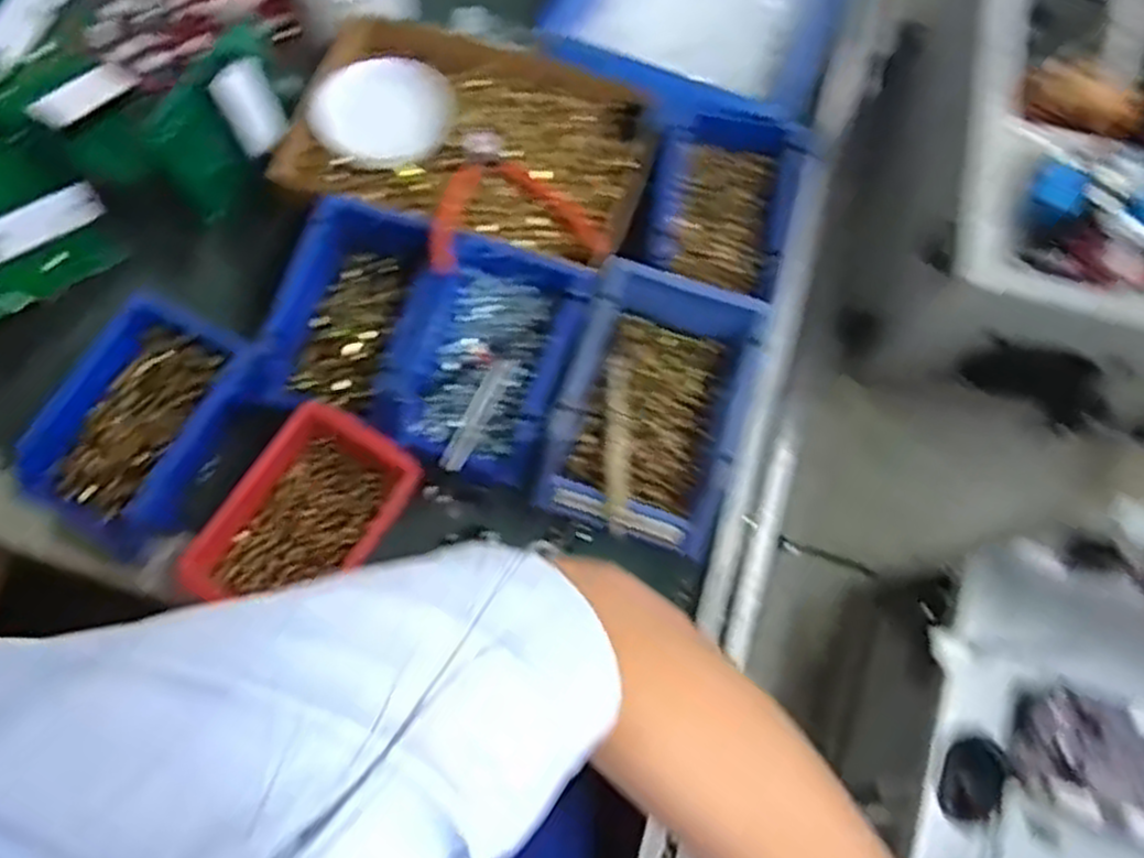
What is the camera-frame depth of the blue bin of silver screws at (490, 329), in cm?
63.0
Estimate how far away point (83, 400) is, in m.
0.582
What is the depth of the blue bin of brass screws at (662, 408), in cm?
62.0
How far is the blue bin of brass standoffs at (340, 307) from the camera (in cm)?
64.8
